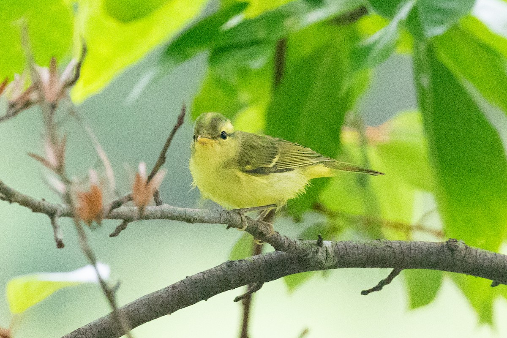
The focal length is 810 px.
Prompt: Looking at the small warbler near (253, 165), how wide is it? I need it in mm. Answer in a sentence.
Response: From the image, the width of the small warbler near (253, 165) is estimated at 43 mm.

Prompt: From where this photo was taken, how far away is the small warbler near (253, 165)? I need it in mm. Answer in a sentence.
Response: The z-distance from the camera to the small warbler near (253, 165) is 426 mm.

